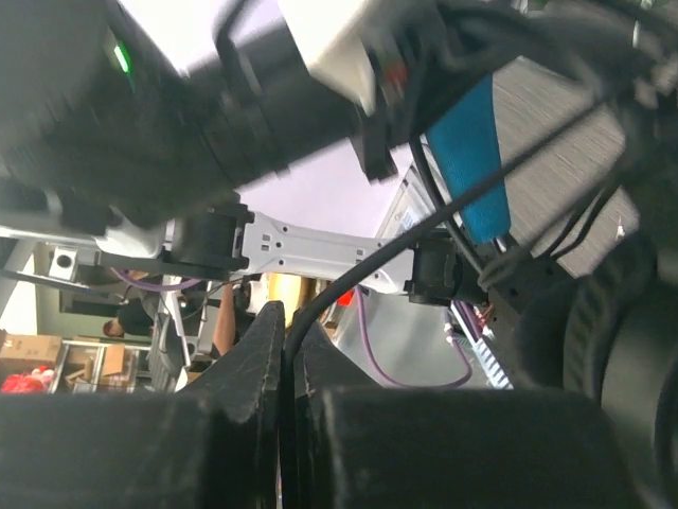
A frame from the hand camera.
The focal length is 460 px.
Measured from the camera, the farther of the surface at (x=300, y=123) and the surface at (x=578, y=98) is the surface at (x=578, y=98).
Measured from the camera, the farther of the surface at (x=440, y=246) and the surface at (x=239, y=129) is the surface at (x=440, y=246).
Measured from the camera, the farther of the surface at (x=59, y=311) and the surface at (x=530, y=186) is the surface at (x=59, y=311).
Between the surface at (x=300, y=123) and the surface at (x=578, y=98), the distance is 45.0 centimetres.
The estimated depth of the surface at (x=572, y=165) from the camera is 53.1 centimetres.
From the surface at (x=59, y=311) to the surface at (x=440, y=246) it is 431.2 centimetres.
